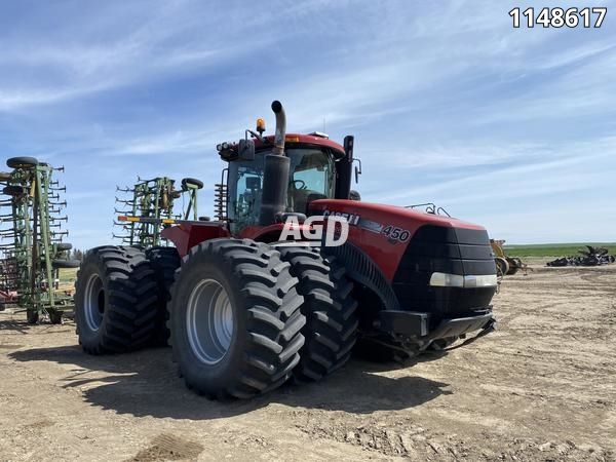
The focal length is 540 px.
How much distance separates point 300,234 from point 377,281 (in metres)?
1.03

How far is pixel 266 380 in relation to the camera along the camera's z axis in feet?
14.8

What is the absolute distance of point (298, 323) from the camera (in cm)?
457

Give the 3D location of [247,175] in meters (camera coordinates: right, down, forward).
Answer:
(-0.75, -0.70, 6.75)

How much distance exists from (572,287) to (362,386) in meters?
14.4

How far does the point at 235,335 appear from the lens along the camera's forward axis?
4590 millimetres

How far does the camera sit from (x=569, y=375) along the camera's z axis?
589 cm

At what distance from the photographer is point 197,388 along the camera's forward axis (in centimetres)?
498

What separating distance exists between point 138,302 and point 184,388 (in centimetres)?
210

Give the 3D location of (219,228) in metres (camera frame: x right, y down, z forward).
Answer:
(-1.23, -0.04, 7.50)

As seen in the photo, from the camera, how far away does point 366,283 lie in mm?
5191

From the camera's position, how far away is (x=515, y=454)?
3.65m

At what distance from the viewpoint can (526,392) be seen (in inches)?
203

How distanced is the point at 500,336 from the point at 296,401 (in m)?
4.89

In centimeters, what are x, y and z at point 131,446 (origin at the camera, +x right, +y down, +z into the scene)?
(-123, 150, 378)

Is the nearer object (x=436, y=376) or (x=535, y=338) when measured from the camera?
(x=436, y=376)

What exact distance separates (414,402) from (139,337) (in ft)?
12.8

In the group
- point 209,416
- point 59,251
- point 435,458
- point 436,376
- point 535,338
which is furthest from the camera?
point 59,251

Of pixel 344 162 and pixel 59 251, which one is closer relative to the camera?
pixel 344 162

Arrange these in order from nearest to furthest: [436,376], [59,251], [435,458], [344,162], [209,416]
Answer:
[435,458] → [209,416] → [436,376] → [344,162] → [59,251]

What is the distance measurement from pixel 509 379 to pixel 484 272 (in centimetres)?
135

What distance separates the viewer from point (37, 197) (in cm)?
1038
